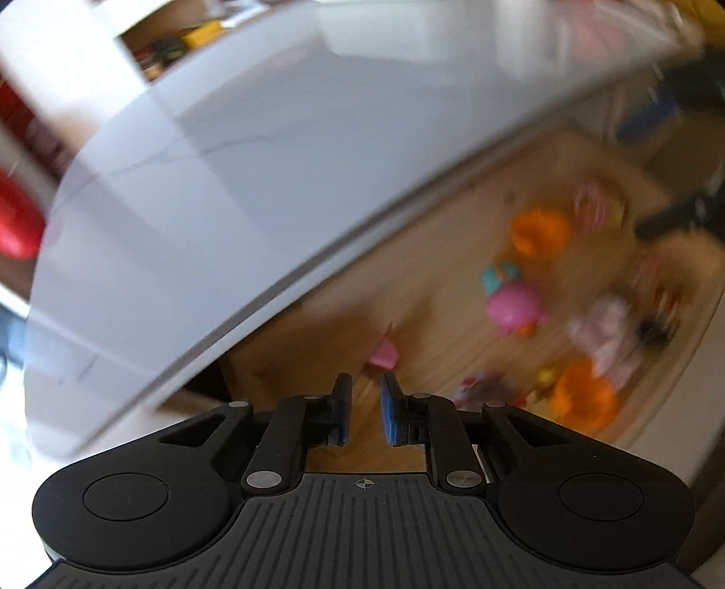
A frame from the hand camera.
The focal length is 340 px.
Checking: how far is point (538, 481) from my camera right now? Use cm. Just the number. 5.5
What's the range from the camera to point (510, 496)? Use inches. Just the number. 2.1
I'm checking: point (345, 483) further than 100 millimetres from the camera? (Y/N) N
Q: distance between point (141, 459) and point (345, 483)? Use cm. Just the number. 4.6
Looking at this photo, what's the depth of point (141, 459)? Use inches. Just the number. 2.2
